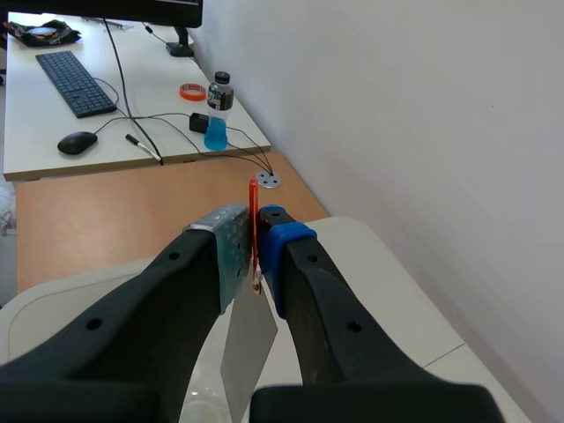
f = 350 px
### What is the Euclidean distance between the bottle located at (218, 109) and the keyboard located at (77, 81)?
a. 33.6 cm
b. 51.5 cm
b. 51.5 cm

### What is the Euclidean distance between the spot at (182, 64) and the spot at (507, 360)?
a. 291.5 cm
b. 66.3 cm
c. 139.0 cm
c. 139.0 cm

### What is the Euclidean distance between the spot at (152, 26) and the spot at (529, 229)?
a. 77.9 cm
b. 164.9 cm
b. 164.9 cm

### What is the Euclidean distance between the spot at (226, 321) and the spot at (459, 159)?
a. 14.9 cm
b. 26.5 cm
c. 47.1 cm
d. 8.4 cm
c. 47.1 cm

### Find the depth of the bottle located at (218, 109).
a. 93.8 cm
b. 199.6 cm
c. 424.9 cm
a. 93.8 cm

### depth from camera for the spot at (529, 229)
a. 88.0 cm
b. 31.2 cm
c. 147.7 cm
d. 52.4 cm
d. 52.4 cm

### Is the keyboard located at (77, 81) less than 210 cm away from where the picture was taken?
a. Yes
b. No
a. Yes

